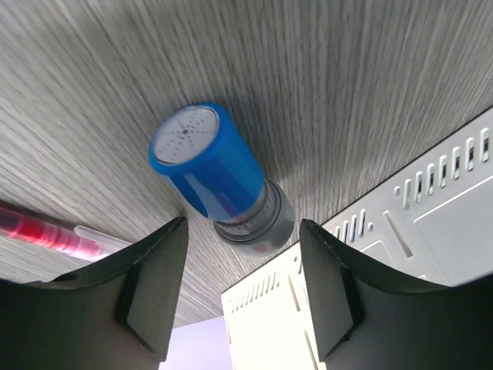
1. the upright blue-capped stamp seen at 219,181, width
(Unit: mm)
27 mm
